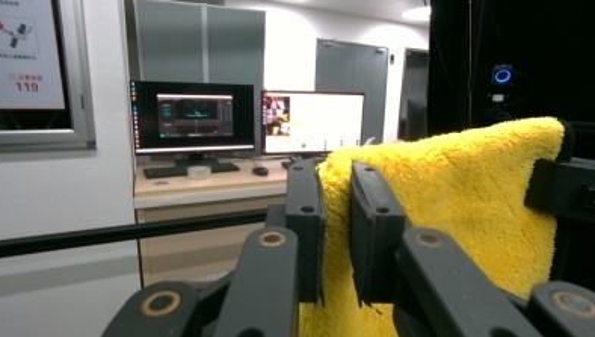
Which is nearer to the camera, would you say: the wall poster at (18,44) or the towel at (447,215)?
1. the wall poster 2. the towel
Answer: 2
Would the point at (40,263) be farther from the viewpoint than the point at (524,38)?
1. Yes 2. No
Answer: 2
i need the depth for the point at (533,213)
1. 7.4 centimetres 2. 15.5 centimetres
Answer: 2
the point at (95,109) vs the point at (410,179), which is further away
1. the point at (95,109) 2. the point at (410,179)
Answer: 1
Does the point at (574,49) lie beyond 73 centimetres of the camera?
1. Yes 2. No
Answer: 1
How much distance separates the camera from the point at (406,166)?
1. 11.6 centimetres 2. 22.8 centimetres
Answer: 1
